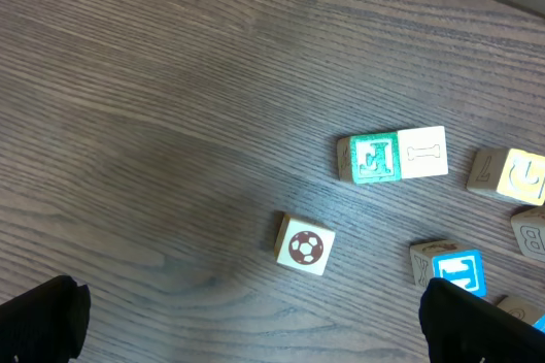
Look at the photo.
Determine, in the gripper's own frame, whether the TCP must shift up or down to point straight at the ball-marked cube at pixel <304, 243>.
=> down
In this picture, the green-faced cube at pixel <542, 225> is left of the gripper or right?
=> right
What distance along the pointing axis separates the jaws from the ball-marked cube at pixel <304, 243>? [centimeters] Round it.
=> 10 centimeters
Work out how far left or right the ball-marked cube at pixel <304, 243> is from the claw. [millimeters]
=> right by 40 millimeters
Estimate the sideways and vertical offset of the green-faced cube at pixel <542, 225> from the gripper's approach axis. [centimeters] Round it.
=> right by 19 centimeters, down by 5 centimeters
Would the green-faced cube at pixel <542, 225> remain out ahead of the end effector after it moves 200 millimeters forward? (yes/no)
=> no
